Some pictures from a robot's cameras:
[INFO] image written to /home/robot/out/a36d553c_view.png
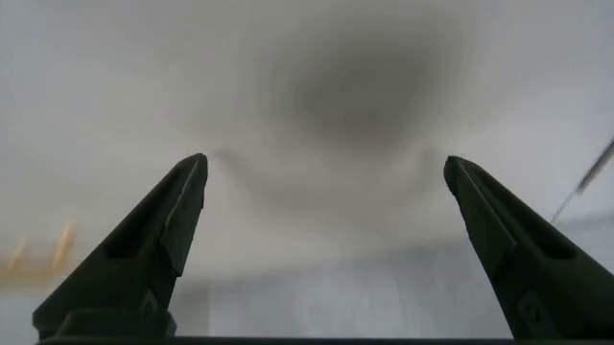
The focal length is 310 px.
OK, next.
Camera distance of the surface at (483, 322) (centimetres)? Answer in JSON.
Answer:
{"result_cm": 54.8}
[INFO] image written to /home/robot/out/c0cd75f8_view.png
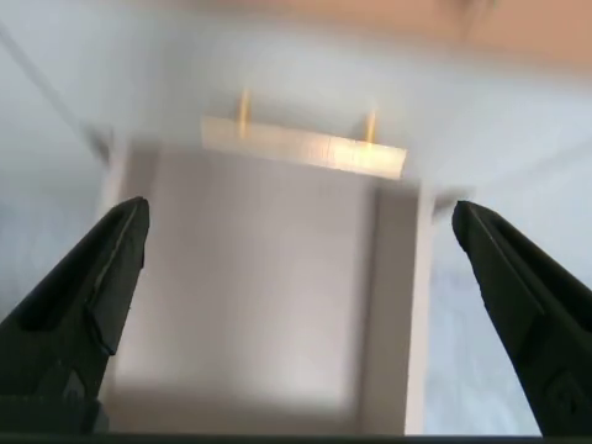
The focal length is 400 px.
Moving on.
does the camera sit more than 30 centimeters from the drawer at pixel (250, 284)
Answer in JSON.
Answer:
{"result": true}
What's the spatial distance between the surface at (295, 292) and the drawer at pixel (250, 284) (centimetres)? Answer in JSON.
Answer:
{"result_cm": 6.2}
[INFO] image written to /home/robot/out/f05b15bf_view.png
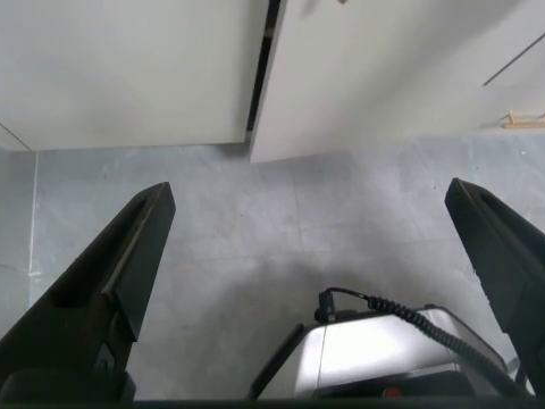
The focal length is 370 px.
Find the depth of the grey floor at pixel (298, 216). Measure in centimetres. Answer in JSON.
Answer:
{"result_cm": 84.2}
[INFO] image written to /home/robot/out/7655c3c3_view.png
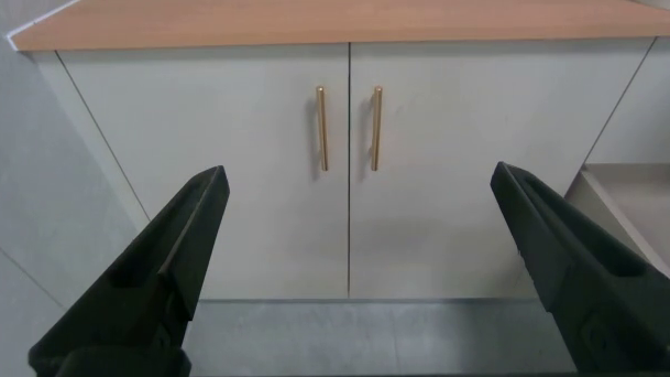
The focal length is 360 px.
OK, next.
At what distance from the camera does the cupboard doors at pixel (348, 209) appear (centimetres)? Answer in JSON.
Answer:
{"result_cm": 67.5}
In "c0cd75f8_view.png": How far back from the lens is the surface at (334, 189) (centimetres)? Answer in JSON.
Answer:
{"result_cm": 57.8}
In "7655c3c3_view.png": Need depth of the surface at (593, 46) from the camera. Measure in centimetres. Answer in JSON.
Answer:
{"result_cm": 46.1}
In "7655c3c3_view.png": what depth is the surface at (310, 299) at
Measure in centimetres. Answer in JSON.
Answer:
{"result_cm": 98.0}
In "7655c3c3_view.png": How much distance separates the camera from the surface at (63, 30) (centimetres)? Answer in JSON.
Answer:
{"result_cm": 44.8}
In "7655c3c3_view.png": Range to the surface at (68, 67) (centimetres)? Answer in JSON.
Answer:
{"result_cm": 48.3}
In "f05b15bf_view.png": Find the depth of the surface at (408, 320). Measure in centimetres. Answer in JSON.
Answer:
{"result_cm": 58.1}
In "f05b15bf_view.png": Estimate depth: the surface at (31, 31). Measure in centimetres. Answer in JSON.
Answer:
{"result_cm": 40.3}
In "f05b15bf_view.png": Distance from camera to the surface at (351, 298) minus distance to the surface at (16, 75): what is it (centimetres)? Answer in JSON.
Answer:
{"result_cm": 33.5}
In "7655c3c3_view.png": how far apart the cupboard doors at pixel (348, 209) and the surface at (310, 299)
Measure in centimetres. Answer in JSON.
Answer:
{"result_cm": 41.4}
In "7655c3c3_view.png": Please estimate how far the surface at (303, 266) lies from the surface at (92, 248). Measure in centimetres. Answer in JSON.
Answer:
{"result_cm": 40.2}
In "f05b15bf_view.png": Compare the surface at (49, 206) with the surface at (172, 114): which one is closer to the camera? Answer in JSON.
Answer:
{"result": "surface at (172, 114)"}
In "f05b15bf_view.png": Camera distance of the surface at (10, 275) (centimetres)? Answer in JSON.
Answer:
{"result_cm": 65.7}
